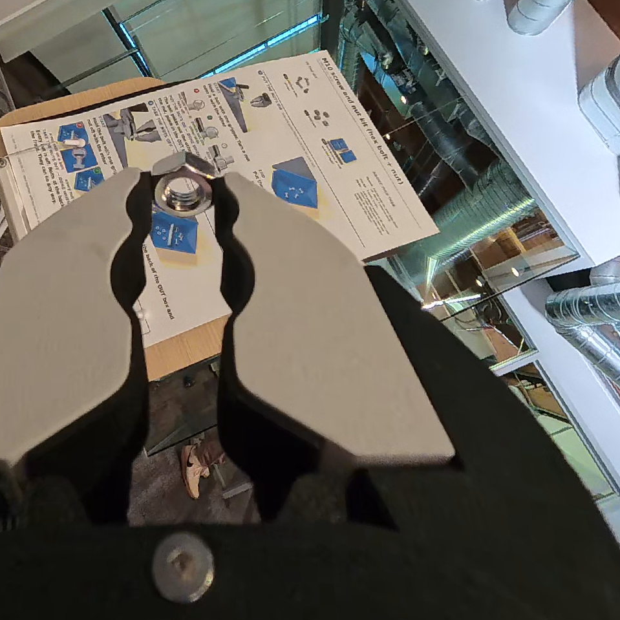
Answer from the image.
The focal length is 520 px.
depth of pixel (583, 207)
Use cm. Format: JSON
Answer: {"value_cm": 284.8}
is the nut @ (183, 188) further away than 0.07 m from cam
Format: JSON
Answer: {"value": true}
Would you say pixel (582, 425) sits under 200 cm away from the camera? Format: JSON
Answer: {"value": false}
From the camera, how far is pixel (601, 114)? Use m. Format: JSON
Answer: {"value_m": 2.751}
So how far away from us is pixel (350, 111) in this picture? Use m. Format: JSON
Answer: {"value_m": 0.649}
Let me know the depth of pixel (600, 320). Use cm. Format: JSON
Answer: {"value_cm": 325.4}
